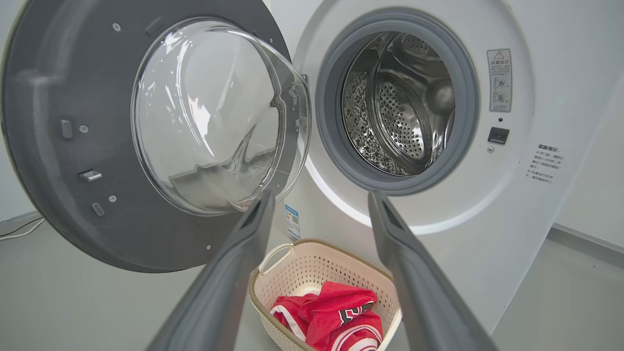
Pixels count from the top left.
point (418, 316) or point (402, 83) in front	point (418, 316)
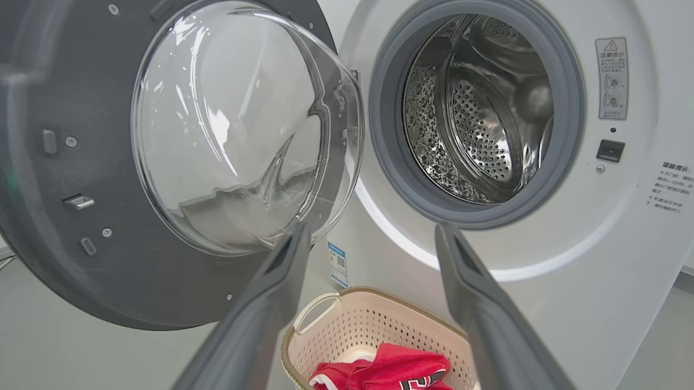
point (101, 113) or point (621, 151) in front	point (101, 113)
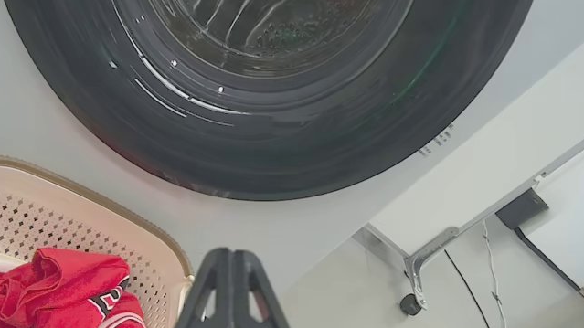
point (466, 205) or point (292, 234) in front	point (292, 234)
